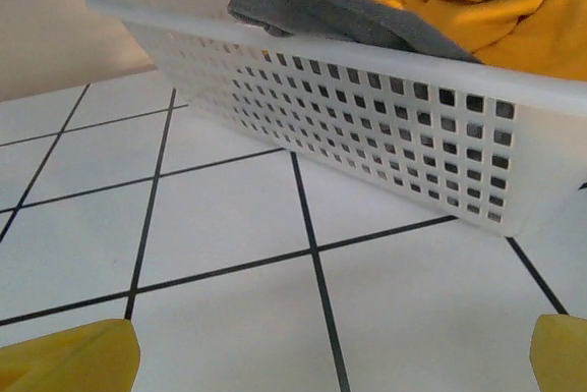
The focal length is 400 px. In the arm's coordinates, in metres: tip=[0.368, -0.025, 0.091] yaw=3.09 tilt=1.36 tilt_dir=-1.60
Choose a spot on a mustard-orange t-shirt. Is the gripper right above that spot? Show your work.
Mustard-orange t-shirt: at (529, 13)
Spot straight below the gripper: below the picture
Error right in the picture: about 0.091 m
Error up in the picture: about 0.132 m
Picture right, in the arm's axes = (cos(yaw), sin(yaw)) = (cos(3.09), sin(3.09)) = (-0.999, 0.052)
Picture up, in the arm's axes = (-sin(yaw), cos(yaw)) = (-0.052, -0.999)
Move = error right * picture right + error up * picture up = 0.091 * (-0.999, 0.052) + 0.132 * (-0.052, -0.999) = (-0.098, -0.127) m
Target = tip + move = (0.368, -0.025) + (-0.098, -0.127) = (0.270, -0.152) m
Length of the move = sqrt((-0.098)^2 + (-0.127)^2) = 0.160 m
Lined up (within 0.02 m)? 0.160 >= 0.02, so no
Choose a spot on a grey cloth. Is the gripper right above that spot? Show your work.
Grey cloth: at (326, 8)
Spot straight below the gripper: below the picture
Error right in the picture: about 0.006 m
Error up in the picture: about 0.100 m
Picture right, in the arm's axes = (cos(yaw), sin(yaw)) = (cos(3.09), sin(3.09)) = (-0.999, 0.052)
Picture up, in the arm's axes = (-sin(yaw), cos(yaw)) = (-0.052, -0.999)
Move = error right * picture right + error up * picture up = 0.006 * (-0.999, 0.052) + 0.100 * (-0.052, -0.999) = (-0.011, -0.100) m
Target = tip + move = (0.368, -0.025) + (-0.011, -0.100) = (0.357, -0.125) m
Length of the move = sqrt((-0.011)^2 + (-0.100)^2) = 0.101 m
Lined up (within 0.02 m)? 0.101 >= 0.02, so no
